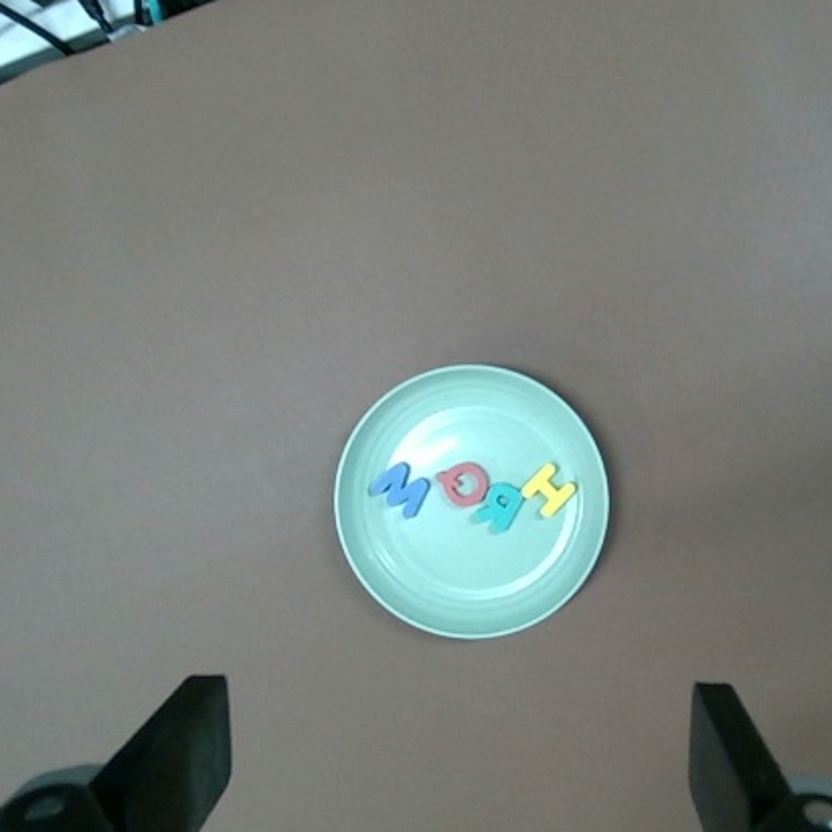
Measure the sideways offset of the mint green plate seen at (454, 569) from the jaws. Left 3.4 cm.
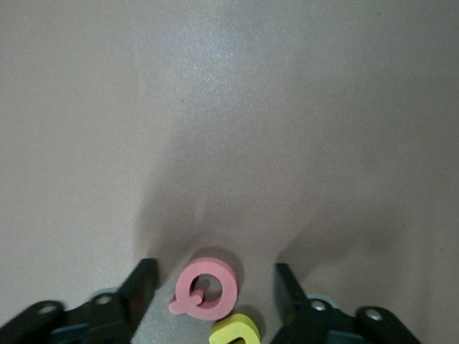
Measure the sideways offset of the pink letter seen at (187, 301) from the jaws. Left 1.3 cm.
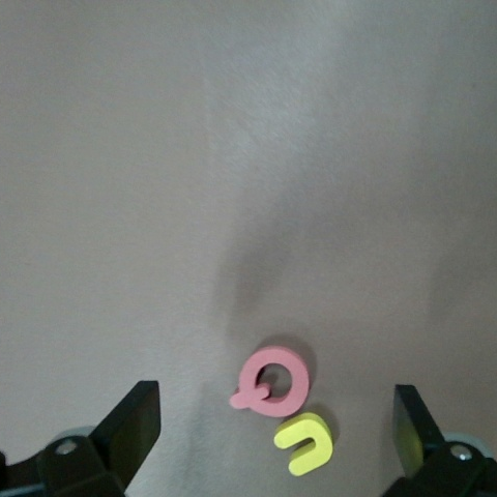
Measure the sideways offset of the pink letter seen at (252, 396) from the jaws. Left 1.3 cm.
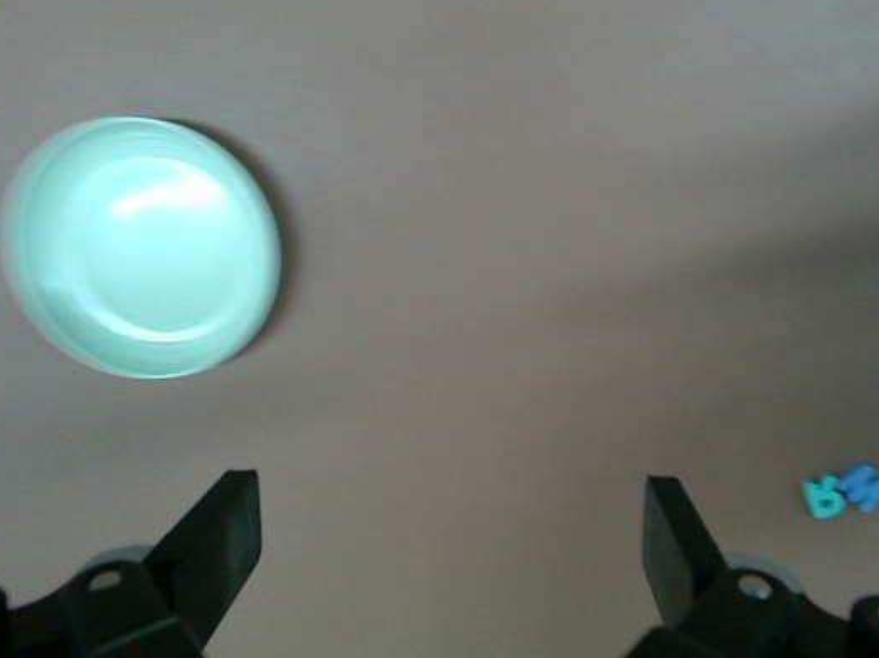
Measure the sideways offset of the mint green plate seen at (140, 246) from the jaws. Left 26.7 cm.
